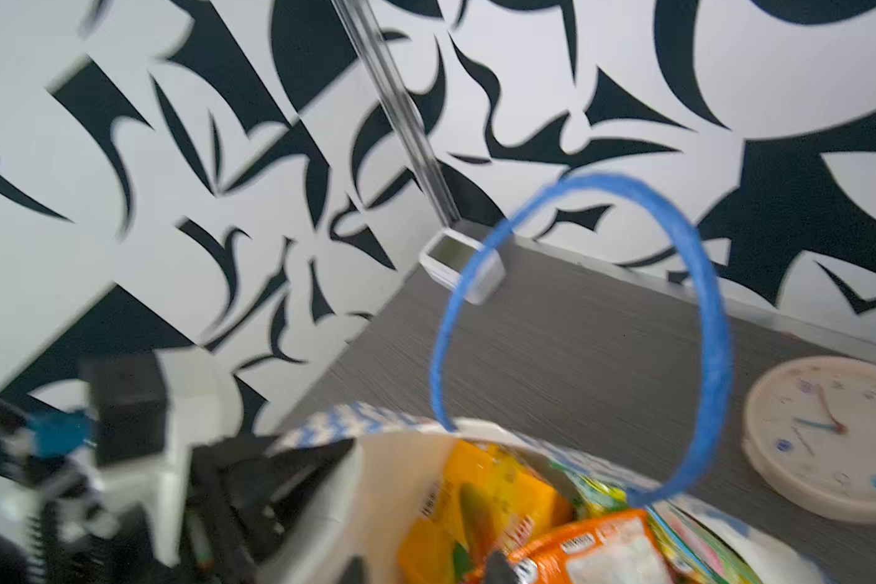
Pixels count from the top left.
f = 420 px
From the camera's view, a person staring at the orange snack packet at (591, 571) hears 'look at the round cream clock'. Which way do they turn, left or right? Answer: right
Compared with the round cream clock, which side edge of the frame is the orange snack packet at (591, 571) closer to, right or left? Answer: left
